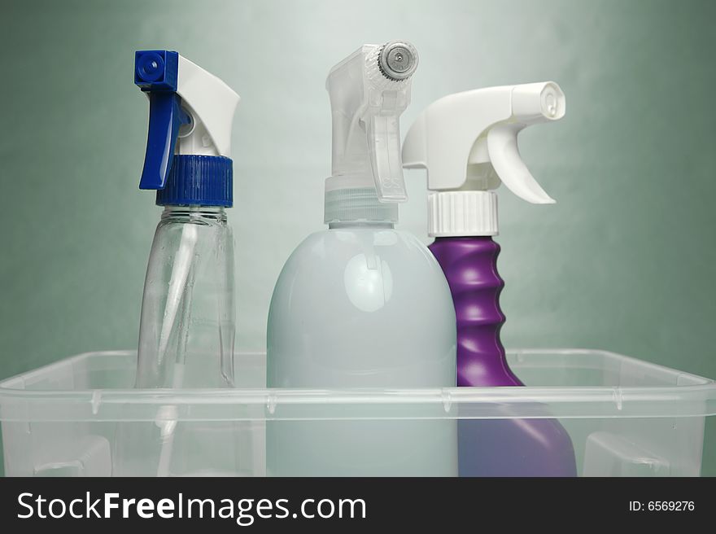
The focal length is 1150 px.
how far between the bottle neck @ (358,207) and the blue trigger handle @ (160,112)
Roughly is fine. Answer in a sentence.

A straight line from the bottle neck @ (358,207) to the blue trigger handle @ (160,112) would be 10 cm long.

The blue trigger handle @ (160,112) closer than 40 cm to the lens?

no

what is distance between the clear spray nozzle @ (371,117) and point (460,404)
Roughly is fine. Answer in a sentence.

Going straight from the clear spray nozzle @ (371,117) to point (460,404) covers 14 cm.

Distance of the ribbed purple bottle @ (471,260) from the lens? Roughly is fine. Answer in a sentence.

As far as I can tell, the ribbed purple bottle @ (471,260) is 59 cm from the camera.

